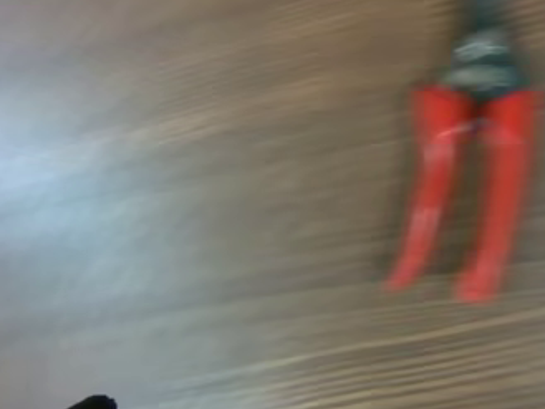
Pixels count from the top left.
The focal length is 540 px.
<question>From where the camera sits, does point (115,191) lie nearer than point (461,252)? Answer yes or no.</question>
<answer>No.</answer>
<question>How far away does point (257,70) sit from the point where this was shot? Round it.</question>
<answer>26 cm.</answer>
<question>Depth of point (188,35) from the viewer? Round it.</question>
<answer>27 cm.</answer>
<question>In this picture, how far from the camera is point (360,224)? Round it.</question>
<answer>26 cm.</answer>
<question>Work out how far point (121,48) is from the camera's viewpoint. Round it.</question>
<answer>28 cm.</answer>
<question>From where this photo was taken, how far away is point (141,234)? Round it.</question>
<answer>28 cm.</answer>
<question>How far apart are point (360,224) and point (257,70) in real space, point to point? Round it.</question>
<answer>9 cm.</answer>
